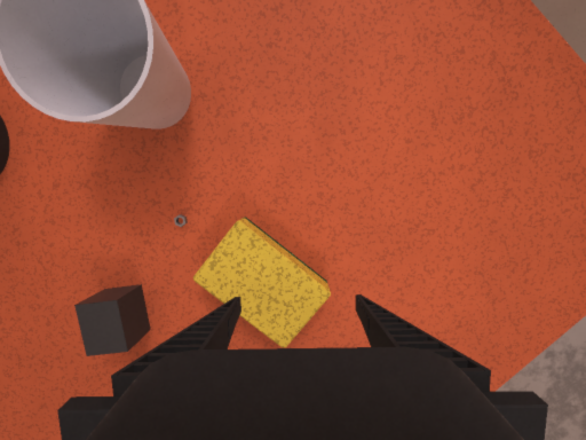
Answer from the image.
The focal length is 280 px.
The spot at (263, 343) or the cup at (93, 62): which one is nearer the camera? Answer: The cup at (93, 62)
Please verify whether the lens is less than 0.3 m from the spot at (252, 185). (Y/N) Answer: Y
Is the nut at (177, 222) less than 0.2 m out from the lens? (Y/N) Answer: N
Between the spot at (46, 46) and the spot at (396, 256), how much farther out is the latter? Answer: 0.079 m
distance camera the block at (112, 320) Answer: 0.232 m
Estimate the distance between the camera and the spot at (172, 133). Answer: 0.250 m
